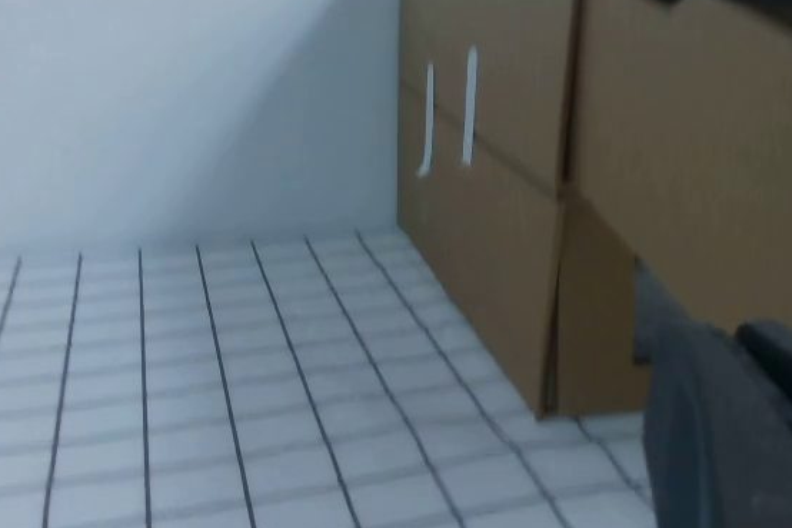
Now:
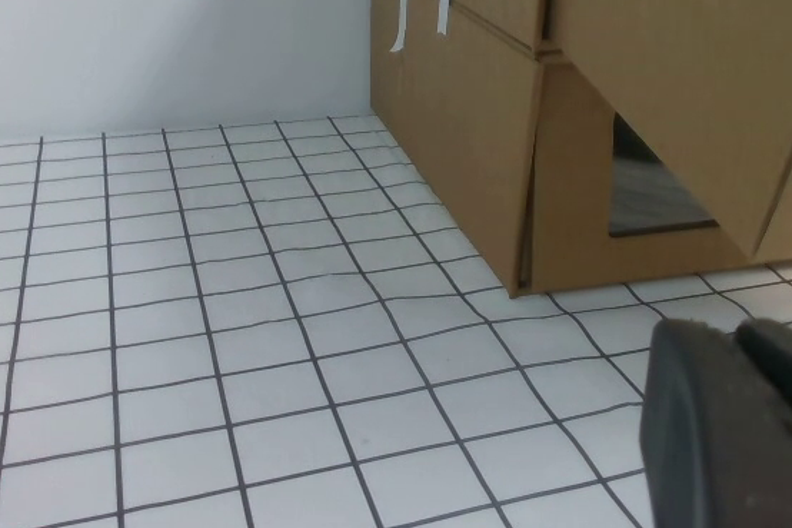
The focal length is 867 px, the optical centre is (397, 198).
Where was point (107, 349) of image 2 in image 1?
[141, 474]
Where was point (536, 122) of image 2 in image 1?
[559, 252]
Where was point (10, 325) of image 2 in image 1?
[48, 449]
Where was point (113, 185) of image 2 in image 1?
[148, 303]
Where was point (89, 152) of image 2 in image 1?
[126, 269]
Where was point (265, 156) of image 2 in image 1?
[295, 273]
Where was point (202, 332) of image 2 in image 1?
[233, 456]
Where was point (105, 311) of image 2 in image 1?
[139, 434]
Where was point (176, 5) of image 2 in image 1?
[214, 129]
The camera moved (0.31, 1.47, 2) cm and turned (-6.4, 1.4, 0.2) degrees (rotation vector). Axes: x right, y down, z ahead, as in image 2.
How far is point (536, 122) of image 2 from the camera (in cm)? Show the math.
In image 1: (559, 252)
Lens distortion: small
Corrected for the turn = (559, 252) rotated by (6.4, -1.4, -0.2) degrees = (537, 154)
Parallax in y = 154 - 122 = 32 px
Pixels from centre = 154 - 198 = -44 px
Depth = (focal length · move down - pixels from centre · move ahead) / parallax = (867 · 1.47 - (-44) · 2) / 32 = (1274.49 - (-88)) / 32 = 1362.49 / 32 = 42.6 cm
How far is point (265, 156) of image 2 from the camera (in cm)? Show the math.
In image 1: (295, 273)
Lens distortion: small
Corrected for the turn = (295, 273) rotated by (6.4, -1.4, -0.2) degrees = (274, 176)
Parallax in y = 176 - 156 = 20 px
Pixels from centre = 176 - 198 = -22 px
Depth = (focal length · move down - pixels from centre · move ahead) / parallax = (867 · 1.47 - (-22) · 2) / 20 = (1274.49 - (-44)) / 20 = 1318.49 / 20 = 65.9 cm
